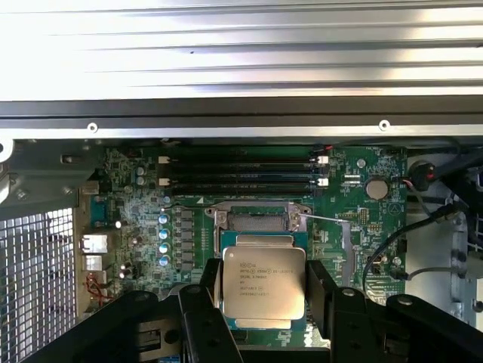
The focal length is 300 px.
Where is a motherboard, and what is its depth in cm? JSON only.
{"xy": [183, 206], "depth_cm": 29.4}
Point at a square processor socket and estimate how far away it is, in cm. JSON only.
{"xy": [264, 277], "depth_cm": 13.9}
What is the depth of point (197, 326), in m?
0.08
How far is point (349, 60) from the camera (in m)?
0.30
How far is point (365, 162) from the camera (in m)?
0.29
